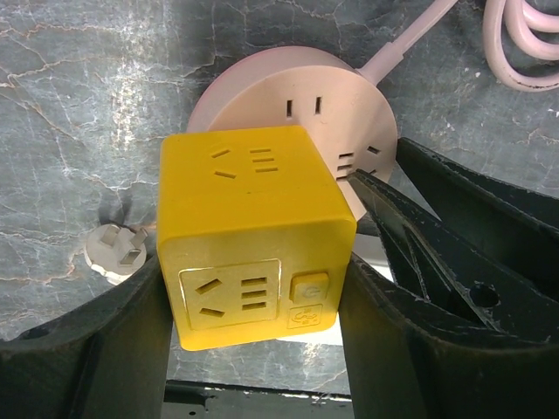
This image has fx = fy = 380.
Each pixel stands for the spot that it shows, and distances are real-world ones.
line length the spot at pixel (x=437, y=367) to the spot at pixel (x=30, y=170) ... 0.209 m
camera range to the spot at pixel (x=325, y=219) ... 0.108 m
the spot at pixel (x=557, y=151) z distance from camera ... 0.234 m
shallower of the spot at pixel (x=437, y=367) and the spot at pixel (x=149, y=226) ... the spot at pixel (x=437, y=367)
